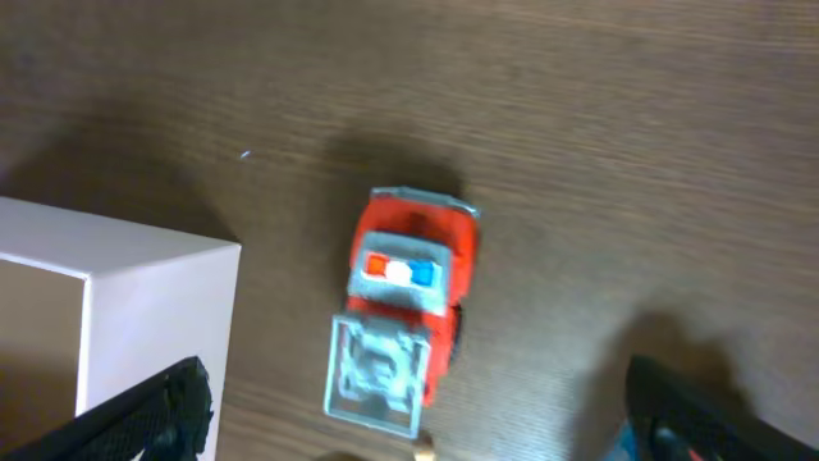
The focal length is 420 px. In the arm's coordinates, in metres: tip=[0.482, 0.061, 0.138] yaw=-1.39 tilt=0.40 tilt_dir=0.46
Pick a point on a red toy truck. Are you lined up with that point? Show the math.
Red toy truck: pixel (397, 327)
Where the gripper would land: (427, 307)
Gap right in the picture ≈ -0.011 m
Gap up in the picture ≈ -0.006 m
Picture right, in the arm's axes = (cos(yaw), sin(yaw)) = (cos(-1.39), sin(-1.39)) = (0.180, -0.984)
Picture up, in the arm's axes = (-sin(yaw), cos(yaw)) = (0.984, 0.180)
Move = gap right × picture right + gap up × picture up = -0.011 × (0.180, -0.984) + (-0.006) × (0.984, 0.180) = (-0.008, 0.010) m
Target = tip + move = (0.482, 0.061) + (-0.008, 0.010) = (0.474, 0.071) m
Distance to move = √((-0.008)² + 0.010²) = 0.013 m
Lined up (within 0.02 m)? 0.013 < 0.02, so yes
